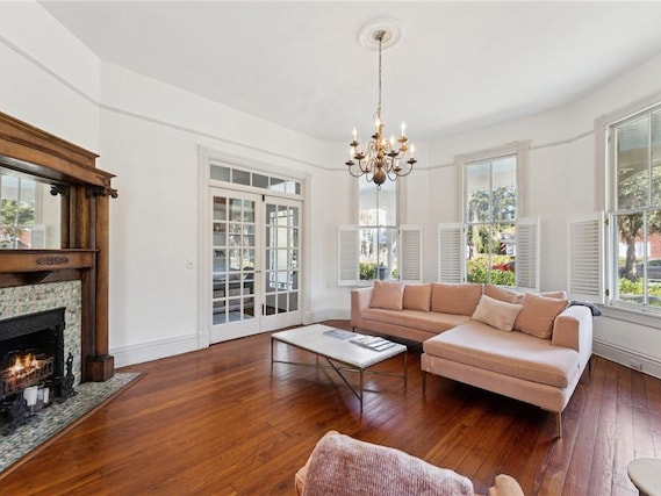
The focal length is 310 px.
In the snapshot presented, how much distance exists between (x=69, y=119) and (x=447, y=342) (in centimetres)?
403

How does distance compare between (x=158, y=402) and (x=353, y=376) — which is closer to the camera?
(x=158, y=402)

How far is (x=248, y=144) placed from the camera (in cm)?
440

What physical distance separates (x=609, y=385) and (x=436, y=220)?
3075mm

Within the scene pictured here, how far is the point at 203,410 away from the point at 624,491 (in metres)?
2.70

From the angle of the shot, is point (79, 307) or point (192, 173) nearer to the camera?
point (79, 307)

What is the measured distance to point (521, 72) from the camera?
3.51 metres

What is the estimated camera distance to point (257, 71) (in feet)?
11.0

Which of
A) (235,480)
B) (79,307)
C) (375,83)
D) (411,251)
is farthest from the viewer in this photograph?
(411,251)

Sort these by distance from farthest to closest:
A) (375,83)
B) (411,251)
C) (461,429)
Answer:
1. (411,251)
2. (375,83)
3. (461,429)

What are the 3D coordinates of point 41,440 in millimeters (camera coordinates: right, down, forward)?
(-1909, 1270, 1946)

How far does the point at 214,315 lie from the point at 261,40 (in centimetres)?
326

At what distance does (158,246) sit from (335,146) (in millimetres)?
3481

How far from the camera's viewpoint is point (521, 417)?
2504mm

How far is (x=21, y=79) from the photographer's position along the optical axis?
2300 mm

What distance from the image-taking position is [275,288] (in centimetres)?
489

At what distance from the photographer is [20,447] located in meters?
1.87

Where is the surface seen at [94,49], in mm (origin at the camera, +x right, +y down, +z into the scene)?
(-2329, -1959, 2939)

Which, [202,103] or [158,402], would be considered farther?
[202,103]

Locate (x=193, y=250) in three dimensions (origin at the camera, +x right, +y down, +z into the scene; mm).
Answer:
(-1745, 29, 3844)

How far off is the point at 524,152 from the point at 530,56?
176 cm

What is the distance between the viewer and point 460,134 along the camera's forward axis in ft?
17.2

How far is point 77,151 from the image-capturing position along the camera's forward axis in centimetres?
270
